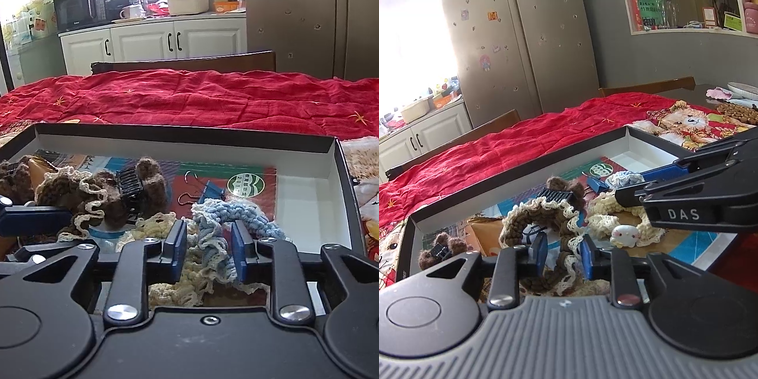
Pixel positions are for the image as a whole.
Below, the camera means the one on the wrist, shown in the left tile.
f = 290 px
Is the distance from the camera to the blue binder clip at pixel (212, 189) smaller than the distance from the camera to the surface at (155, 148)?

Yes

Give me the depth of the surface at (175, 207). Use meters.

0.216 m

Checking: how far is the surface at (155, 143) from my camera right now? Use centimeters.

26.2 cm

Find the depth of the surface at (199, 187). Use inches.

9.0 in

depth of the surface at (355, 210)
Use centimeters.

14.7 cm

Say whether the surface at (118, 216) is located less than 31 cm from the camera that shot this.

Yes

